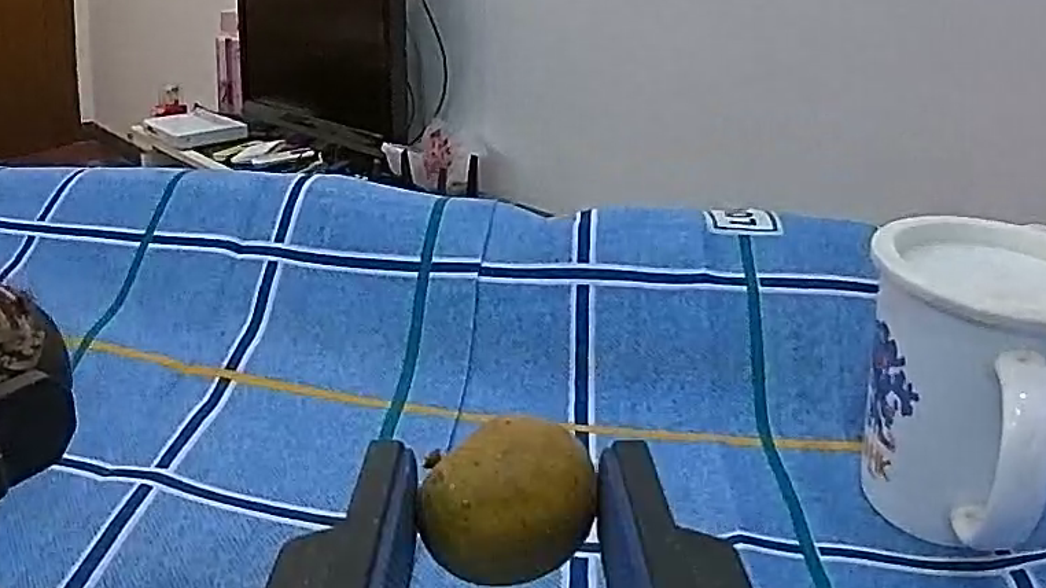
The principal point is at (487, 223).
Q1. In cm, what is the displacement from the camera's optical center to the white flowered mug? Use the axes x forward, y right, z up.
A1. (22.4, 15.1, -2.2)

